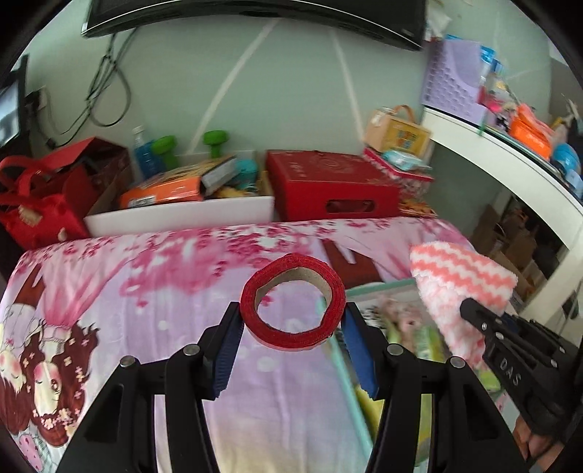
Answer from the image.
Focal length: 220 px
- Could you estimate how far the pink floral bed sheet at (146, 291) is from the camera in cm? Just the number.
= 26.0
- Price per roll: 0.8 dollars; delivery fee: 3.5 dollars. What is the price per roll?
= The price per roll is 0.8 dollars.
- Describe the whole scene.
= Two black robot grippers work above a bed covered with a pink patterned sheet, one holding a roll and the other a soft piece of cloth. An open container of assorted items sits below the cloth. Boxes, bags and other household things are piled along the pale wall and on a white shelf.
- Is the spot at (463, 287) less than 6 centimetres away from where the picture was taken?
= No
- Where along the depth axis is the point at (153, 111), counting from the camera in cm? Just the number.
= 45.6
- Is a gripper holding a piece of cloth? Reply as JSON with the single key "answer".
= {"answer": "yes"}
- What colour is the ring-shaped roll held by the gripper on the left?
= Dark red
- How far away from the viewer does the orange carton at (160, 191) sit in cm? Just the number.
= 37.3
